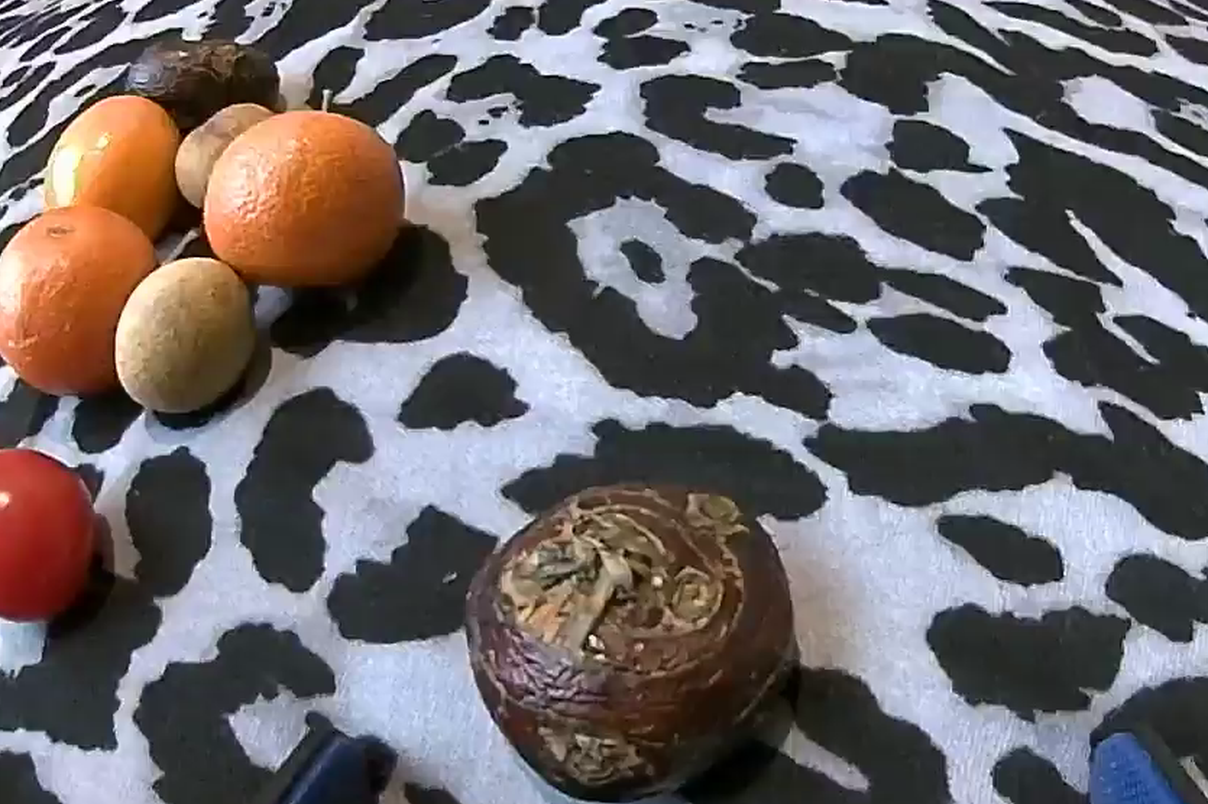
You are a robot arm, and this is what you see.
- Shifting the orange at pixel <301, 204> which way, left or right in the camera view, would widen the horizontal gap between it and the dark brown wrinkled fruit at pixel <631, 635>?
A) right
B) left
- B
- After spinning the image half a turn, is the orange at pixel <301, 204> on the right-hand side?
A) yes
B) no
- A
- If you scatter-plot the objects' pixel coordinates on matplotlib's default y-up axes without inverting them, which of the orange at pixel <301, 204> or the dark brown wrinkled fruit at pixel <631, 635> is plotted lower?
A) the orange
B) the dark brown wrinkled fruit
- A
